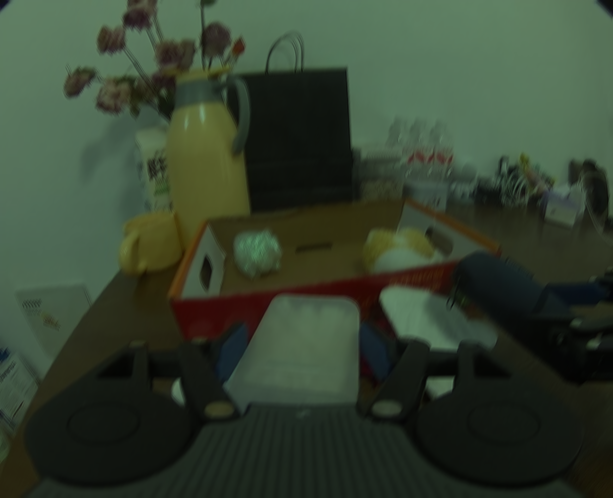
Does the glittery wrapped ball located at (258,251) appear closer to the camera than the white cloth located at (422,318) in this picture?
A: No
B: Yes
A
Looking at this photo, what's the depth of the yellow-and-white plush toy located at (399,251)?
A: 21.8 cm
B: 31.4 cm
B
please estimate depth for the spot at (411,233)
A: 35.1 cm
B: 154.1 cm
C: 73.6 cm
A
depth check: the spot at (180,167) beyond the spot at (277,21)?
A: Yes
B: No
B
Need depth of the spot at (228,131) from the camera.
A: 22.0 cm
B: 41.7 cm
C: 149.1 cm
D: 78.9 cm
B
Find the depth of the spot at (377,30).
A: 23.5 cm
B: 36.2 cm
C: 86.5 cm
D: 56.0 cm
D
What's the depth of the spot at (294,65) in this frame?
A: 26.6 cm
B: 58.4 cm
B
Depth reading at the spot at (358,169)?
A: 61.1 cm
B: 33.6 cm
A
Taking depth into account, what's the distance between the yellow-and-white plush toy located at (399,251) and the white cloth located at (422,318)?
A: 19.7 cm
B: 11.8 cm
B
